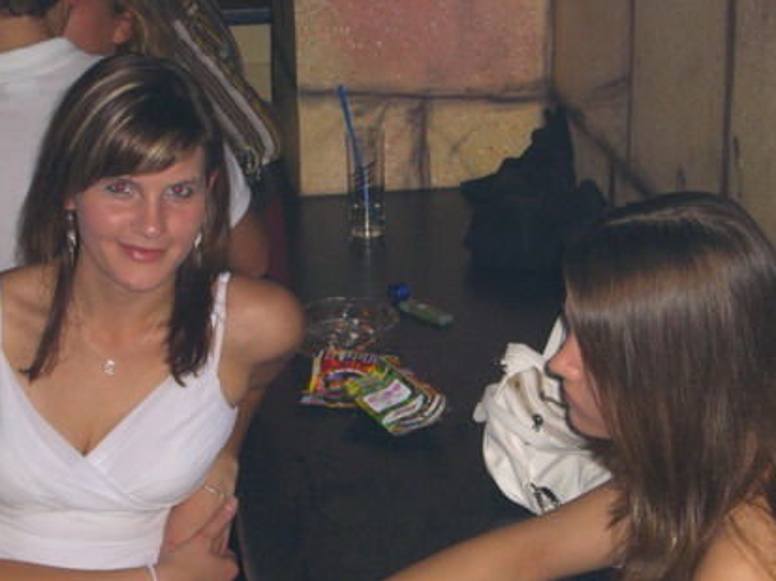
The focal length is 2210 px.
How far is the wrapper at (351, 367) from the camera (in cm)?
262.8
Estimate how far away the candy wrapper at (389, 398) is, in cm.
256.9
